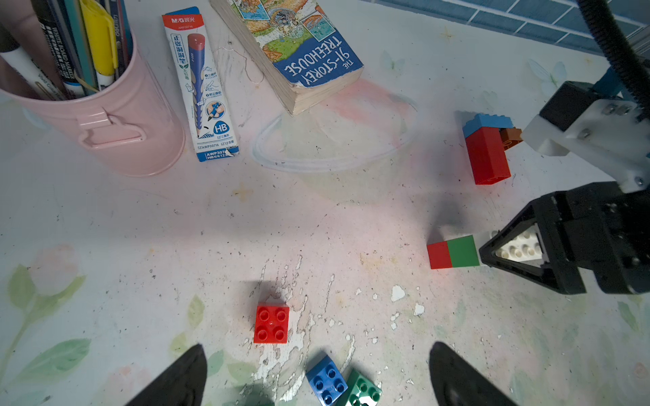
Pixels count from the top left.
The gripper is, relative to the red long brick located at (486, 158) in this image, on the left.
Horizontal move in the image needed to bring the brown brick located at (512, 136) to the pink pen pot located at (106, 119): left.
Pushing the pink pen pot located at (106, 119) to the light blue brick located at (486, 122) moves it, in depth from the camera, farther
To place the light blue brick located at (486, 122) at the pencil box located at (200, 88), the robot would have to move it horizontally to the left in the image.
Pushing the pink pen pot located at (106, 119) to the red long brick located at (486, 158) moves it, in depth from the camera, farther
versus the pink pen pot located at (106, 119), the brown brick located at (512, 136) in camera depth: farther
